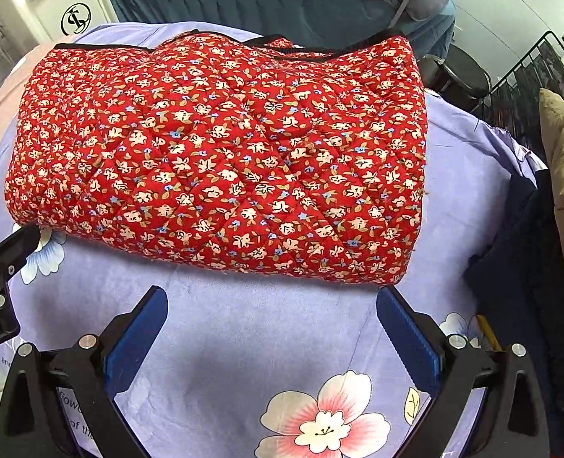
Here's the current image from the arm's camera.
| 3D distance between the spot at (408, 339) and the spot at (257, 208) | 13.7 centimetres |
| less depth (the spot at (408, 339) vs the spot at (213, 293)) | The spot at (408, 339) |
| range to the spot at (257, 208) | 19.0 centimetres |
